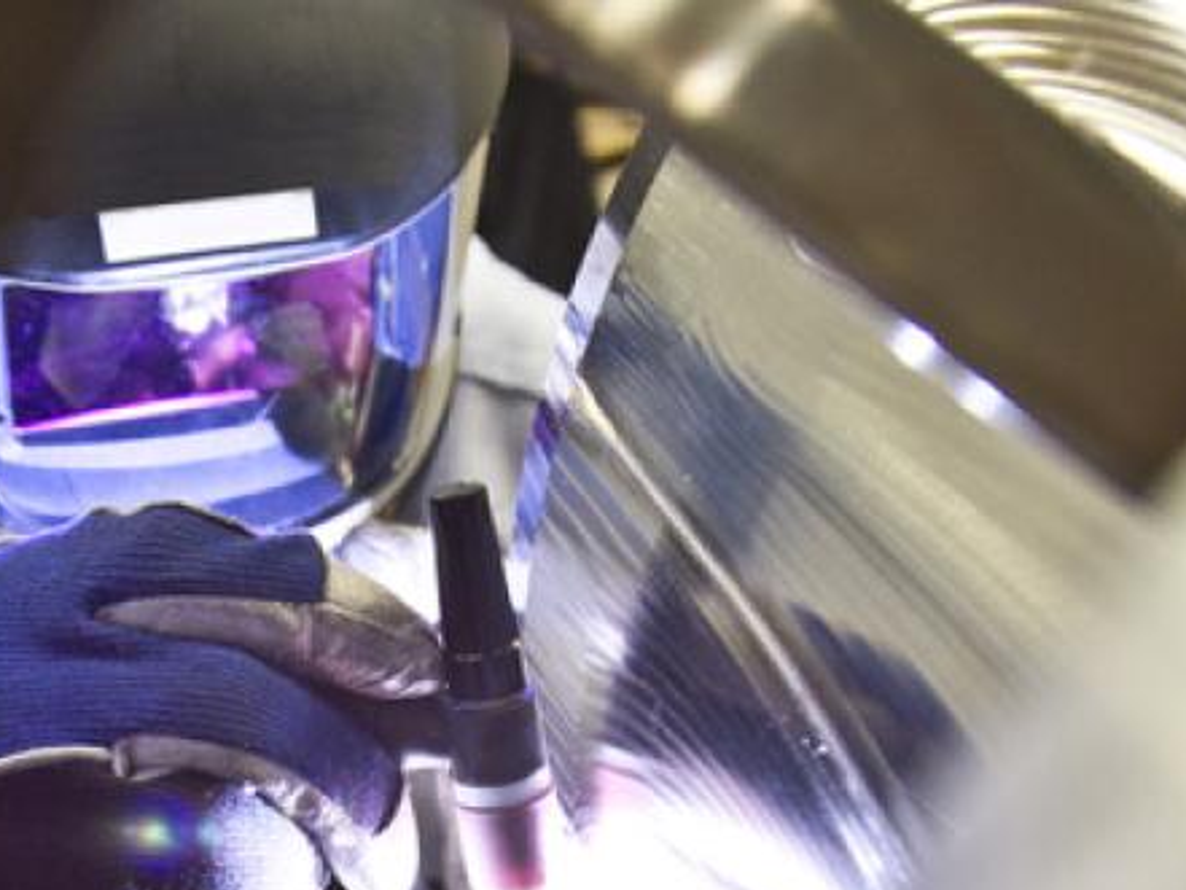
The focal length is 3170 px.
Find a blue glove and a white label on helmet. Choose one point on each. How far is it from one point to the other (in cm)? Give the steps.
Blue glove: pixel (84, 786), depth ≈ 68.7 cm
White label on helmet: pixel (208, 224), depth ≈ 89.4 cm
Offset across the image ≈ 15.2 cm
Depth offset = 89.4 - 68.7 = 20.7 cm
Distance = √(offset across the image² + depth offset²) = √(15.2² + 20.7²) = 25.7 cm
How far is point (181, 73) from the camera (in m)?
0.854
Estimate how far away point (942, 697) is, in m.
0.622
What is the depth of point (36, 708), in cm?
69.9
